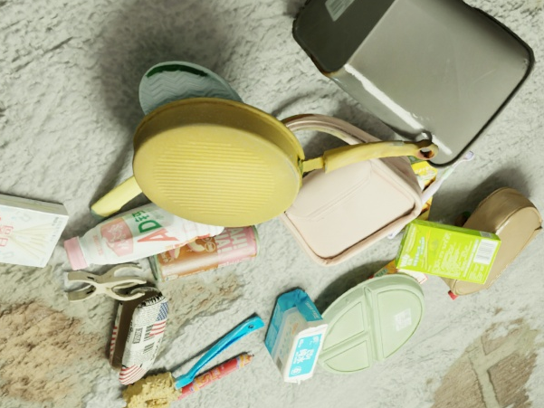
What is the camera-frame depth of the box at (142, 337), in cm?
119.3
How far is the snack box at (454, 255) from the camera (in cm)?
134.2
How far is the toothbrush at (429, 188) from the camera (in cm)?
128.9
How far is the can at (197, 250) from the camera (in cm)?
115.3
